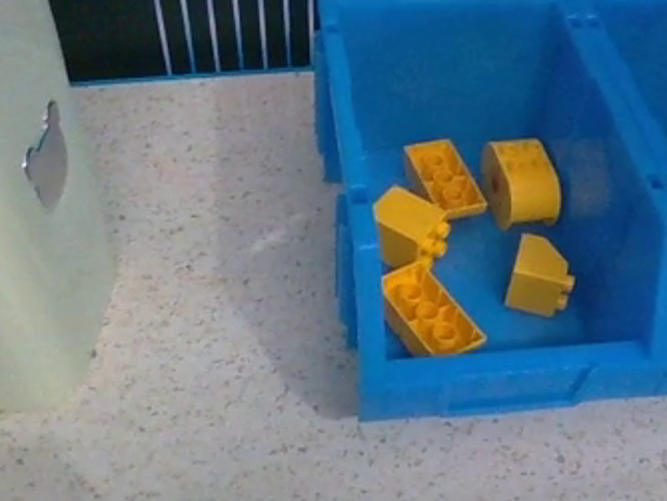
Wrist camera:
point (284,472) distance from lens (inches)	15.0
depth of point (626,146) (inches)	15.1
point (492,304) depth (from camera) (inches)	17.7
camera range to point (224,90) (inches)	23.4
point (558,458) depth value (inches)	15.2
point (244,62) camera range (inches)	25.0
